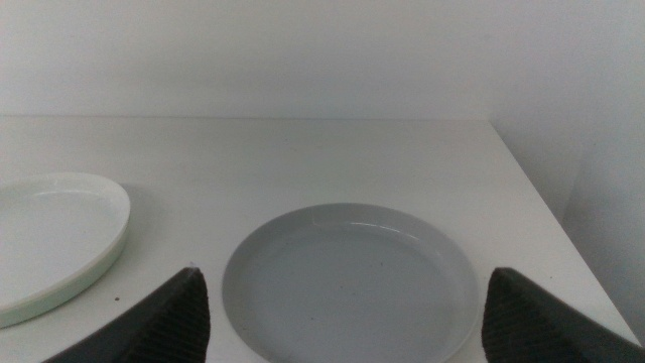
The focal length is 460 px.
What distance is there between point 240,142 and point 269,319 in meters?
0.287

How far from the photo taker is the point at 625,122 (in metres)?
0.552

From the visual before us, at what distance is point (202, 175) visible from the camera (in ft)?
1.616

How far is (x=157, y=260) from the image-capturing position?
0.376 m

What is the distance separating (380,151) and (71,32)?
1.380ft

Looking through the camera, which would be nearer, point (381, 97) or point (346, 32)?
point (346, 32)

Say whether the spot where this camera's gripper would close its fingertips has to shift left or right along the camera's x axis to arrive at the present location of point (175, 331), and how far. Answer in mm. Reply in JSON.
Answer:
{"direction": "left", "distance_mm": 37}

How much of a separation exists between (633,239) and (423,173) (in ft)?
0.844

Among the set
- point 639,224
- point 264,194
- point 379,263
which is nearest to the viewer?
point 379,263

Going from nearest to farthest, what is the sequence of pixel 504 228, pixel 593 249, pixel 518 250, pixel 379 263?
pixel 379 263 → pixel 518 250 → pixel 504 228 → pixel 593 249

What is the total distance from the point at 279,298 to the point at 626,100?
1.599 ft

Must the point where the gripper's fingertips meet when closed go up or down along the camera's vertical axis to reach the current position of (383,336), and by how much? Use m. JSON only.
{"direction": "down", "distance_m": 0.075}

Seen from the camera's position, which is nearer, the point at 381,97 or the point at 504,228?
the point at 504,228

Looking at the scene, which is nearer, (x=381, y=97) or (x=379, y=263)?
(x=379, y=263)

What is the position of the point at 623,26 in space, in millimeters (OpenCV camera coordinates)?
(366, -187, 555)

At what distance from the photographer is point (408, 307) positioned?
33.6cm

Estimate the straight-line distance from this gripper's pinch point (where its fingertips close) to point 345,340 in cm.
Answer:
20.6

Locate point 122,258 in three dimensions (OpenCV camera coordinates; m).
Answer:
(-0.165, 0.064, 0.377)

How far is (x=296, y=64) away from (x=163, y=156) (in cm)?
20.7

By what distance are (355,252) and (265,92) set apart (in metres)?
0.314

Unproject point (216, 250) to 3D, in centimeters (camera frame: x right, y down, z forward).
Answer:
(-9.1, 6.0, 39.1)

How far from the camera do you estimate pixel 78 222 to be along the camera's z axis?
412mm

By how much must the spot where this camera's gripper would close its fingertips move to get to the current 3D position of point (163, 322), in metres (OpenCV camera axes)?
(-0.038, -0.004, -0.028)

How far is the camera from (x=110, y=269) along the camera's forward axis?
1.200 feet

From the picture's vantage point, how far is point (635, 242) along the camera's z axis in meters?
0.524

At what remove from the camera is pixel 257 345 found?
0.994 feet

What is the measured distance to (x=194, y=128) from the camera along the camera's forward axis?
59.4cm
